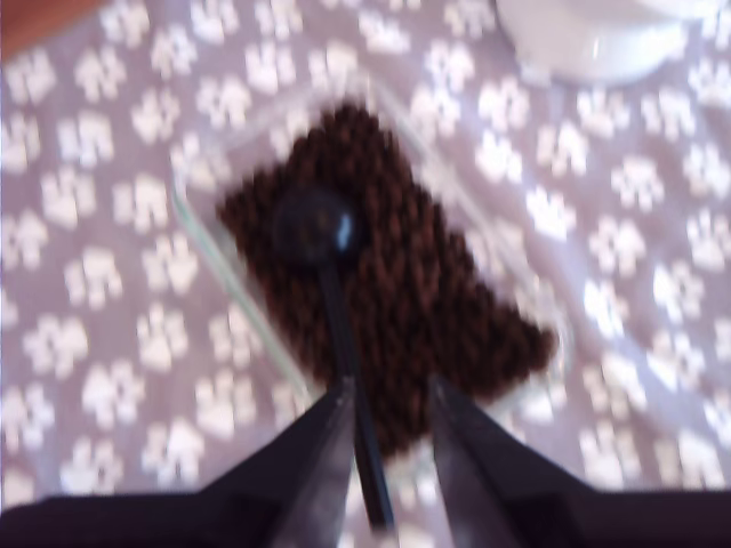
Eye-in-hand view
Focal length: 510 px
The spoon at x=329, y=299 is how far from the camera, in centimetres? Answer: 23.7 centimetres
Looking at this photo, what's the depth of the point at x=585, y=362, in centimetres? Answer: 28.4 centimetres
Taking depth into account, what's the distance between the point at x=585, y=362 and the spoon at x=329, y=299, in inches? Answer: 5.9 inches
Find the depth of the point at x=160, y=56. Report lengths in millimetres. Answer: 325 millimetres
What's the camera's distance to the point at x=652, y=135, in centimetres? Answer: 32.0 centimetres
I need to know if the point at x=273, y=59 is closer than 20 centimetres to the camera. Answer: no
